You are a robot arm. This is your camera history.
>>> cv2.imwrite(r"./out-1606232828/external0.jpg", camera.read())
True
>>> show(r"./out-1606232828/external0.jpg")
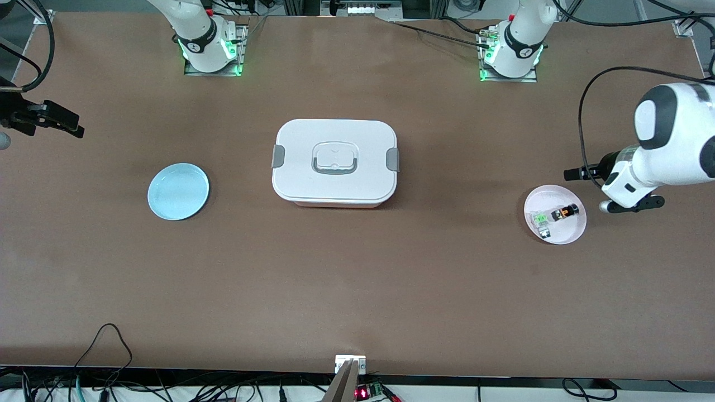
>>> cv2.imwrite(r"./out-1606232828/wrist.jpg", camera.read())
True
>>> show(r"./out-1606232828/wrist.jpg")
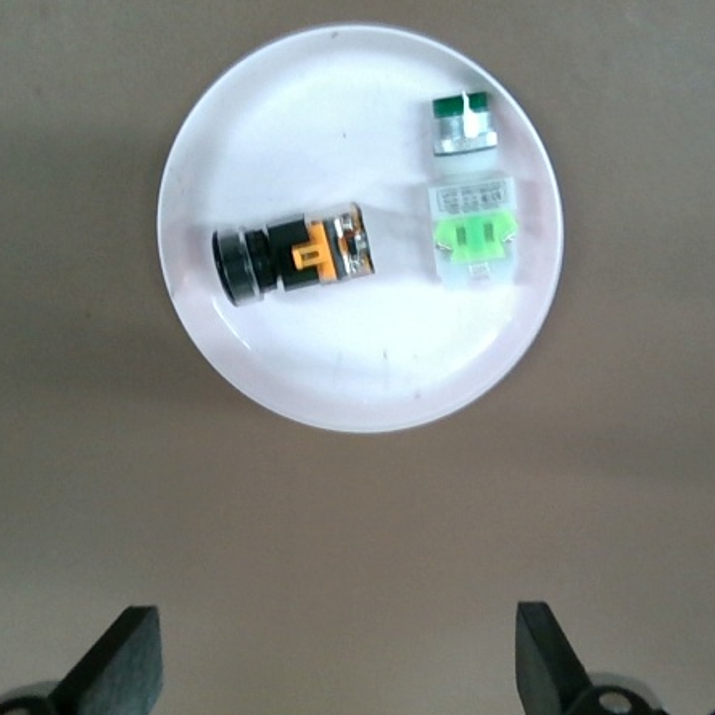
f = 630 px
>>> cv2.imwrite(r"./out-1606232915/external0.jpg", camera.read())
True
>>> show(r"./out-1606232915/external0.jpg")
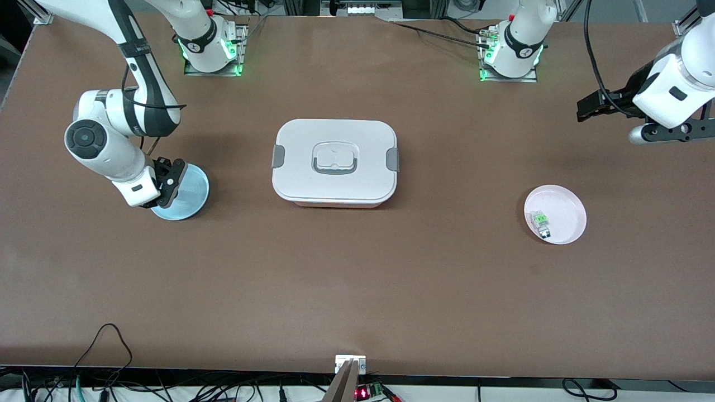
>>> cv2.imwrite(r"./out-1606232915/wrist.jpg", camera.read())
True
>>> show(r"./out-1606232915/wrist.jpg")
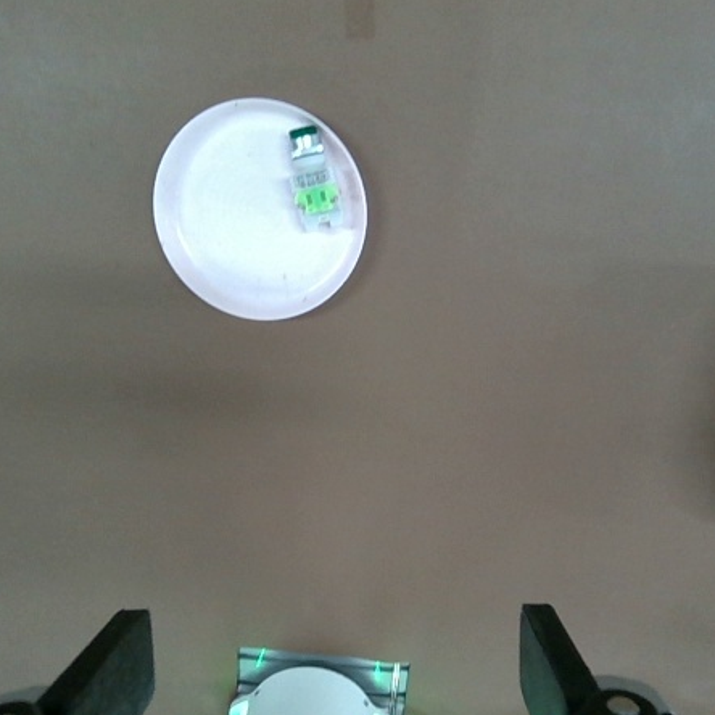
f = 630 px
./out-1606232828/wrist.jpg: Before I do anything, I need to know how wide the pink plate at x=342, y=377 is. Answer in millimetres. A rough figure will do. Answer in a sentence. The width of the pink plate at x=342, y=377 is 184 mm.
